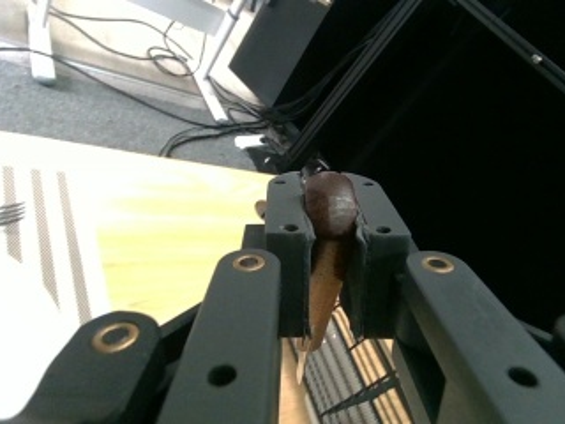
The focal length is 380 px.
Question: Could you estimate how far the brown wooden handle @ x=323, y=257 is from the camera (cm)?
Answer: 9.6 cm

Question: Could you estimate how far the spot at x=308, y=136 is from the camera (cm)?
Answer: 181.8 cm

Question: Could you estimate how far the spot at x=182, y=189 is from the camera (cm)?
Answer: 50.5 cm

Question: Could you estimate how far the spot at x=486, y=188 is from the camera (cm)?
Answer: 126.3 cm

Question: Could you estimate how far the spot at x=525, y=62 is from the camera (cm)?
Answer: 113.4 cm

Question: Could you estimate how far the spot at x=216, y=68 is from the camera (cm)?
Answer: 234.9 cm

